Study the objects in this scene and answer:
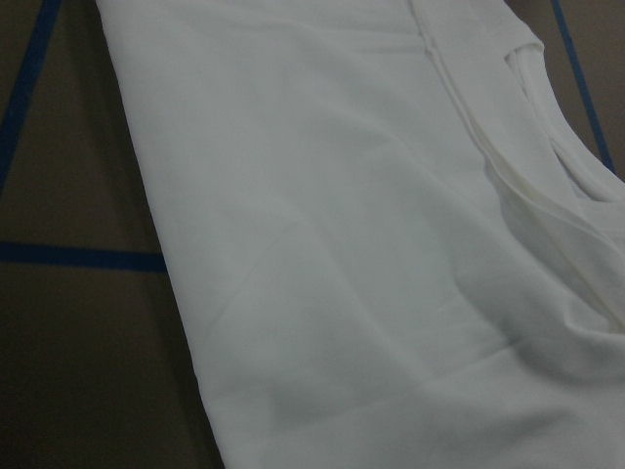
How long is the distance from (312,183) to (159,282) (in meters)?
0.100

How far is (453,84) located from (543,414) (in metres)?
0.222

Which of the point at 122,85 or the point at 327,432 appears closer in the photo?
the point at 327,432

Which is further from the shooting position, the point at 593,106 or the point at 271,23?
the point at 593,106

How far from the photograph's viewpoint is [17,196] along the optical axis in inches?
8.96

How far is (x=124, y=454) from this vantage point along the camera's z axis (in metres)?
0.196

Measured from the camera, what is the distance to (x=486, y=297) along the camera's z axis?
0.261 m

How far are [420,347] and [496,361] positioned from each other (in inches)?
1.85

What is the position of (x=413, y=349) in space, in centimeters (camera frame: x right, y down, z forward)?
(5.3, 5.9, 23.9)

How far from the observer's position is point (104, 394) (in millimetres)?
204

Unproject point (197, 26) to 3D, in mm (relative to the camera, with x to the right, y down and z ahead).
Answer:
(-69, -125, 271)

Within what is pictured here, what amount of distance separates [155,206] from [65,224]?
0.045 metres

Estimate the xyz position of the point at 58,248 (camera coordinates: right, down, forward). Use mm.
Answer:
(-125, 6, 223)

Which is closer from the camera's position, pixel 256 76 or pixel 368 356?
pixel 368 356

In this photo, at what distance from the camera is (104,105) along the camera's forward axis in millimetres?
257

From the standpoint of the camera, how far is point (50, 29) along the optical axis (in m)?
0.265

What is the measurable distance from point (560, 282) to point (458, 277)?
0.072 metres

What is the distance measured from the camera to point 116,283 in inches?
8.78

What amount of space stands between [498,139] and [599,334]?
5.52 inches

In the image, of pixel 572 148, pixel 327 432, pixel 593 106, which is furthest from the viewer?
pixel 593 106

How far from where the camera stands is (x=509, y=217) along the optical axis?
11.56 inches

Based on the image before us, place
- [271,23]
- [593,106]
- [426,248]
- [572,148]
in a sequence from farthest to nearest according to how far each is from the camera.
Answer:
[593,106]
[572,148]
[271,23]
[426,248]

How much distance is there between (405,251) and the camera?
0.861 feet
